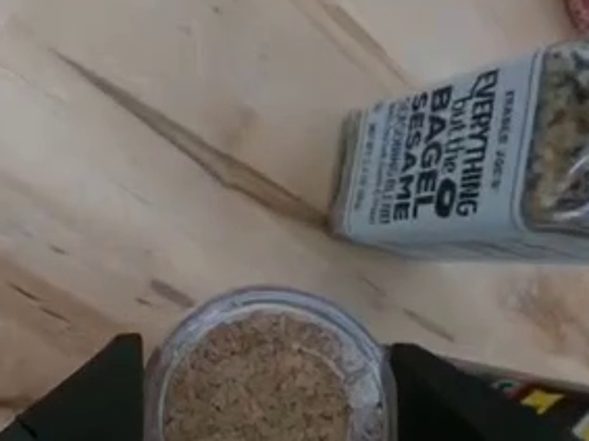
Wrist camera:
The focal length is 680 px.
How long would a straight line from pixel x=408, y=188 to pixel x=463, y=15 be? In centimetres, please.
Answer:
9.3 centimeters.
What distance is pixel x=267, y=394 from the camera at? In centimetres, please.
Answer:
9.4 centimeters.
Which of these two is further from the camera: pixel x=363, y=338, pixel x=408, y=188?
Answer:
Pixel x=408, y=188.
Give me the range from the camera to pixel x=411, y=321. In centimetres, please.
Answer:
22.7 centimeters.
